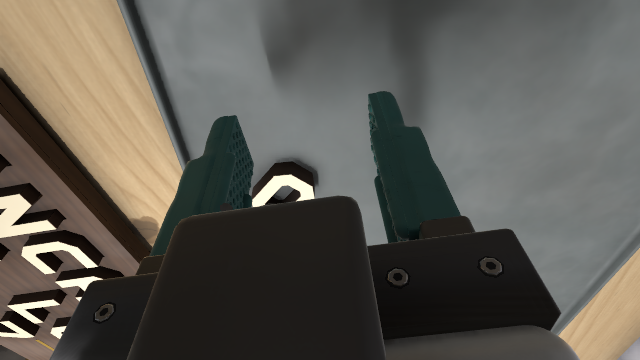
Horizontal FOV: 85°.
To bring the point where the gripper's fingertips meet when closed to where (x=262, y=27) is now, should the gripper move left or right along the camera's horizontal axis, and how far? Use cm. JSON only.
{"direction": "left", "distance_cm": 2.5}

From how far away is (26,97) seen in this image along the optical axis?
8.48 inches

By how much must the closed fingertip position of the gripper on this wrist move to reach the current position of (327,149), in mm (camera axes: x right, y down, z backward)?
(11, 1, -86)

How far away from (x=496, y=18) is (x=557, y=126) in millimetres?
95

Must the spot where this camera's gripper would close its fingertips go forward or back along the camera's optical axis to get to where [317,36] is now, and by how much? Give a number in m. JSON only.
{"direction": "forward", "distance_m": 0.035}

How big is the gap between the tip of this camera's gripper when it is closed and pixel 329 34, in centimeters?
6.8

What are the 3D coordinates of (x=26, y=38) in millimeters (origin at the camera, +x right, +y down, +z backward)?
(-162, -78, -192)

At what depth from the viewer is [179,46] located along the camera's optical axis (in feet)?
0.63

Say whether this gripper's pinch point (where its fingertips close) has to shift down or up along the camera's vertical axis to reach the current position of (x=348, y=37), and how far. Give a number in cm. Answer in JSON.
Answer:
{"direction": "up", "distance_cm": 5.7}

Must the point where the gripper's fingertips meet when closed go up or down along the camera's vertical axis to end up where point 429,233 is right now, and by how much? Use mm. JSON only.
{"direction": "down", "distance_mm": 35}

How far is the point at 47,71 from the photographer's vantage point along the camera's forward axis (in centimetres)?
20.5

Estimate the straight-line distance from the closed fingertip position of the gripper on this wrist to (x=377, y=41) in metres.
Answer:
0.08

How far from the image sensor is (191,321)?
4.4 cm

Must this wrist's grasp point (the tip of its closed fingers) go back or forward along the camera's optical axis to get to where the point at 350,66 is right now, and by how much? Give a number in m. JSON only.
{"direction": "forward", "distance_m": 0.047}

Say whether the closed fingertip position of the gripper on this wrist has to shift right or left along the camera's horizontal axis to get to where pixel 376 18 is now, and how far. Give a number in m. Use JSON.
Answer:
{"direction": "right", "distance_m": 0.036}

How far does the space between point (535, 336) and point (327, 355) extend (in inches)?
1.54

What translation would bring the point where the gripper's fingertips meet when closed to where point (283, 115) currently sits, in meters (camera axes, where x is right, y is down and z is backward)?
(-0.018, -0.019, -0.067)

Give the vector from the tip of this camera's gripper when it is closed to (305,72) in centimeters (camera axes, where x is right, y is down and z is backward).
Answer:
(-0.3, -4.1, -4.8)

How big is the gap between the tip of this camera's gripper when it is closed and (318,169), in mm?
99
